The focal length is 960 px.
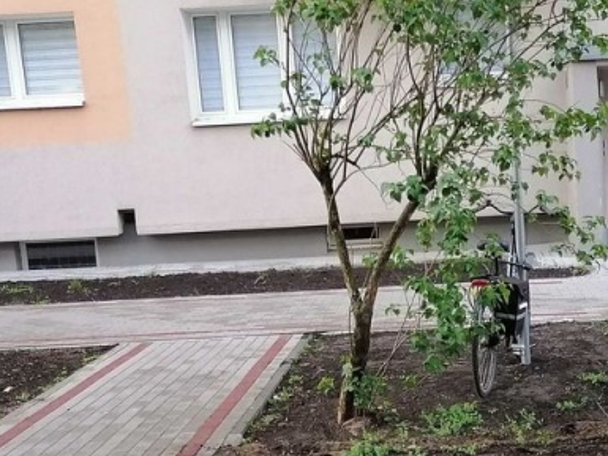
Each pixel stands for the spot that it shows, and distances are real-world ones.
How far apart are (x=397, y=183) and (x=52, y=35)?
33.6 feet

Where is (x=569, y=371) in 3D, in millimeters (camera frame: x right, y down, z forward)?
(1930, 1046, 6812)

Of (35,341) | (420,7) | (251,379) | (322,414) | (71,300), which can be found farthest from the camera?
(71,300)

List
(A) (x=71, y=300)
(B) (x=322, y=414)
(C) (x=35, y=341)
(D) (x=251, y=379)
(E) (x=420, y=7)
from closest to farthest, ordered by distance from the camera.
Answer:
(E) (x=420, y=7)
(B) (x=322, y=414)
(D) (x=251, y=379)
(C) (x=35, y=341)
(A) (x=71, y=300)

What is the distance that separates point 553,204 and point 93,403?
3771 mm

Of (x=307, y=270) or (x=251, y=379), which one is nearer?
(x=251, y=379)

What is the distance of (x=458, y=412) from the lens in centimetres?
592

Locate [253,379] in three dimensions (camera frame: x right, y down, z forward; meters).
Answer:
(-0.38, 1.18, 7.57)

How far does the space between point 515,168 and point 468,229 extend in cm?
97

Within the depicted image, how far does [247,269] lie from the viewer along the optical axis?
13.6 meters

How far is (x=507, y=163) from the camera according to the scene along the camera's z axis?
17.2ft

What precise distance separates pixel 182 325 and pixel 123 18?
5399mm

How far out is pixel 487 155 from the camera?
5.85 metres

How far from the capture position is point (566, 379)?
6.62 metres

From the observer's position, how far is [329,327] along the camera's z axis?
942 centimetres

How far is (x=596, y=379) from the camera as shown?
648 cm

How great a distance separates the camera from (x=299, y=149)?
5750 millimetres

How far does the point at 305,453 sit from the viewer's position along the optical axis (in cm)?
561

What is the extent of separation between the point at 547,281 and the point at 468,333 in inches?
249

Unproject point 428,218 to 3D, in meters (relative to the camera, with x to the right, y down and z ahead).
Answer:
(0.66, -0.05, 5.08)

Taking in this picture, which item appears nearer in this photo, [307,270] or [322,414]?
[322,414]

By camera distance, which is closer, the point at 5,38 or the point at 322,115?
the point at 322,115

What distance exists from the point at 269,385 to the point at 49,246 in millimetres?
8163
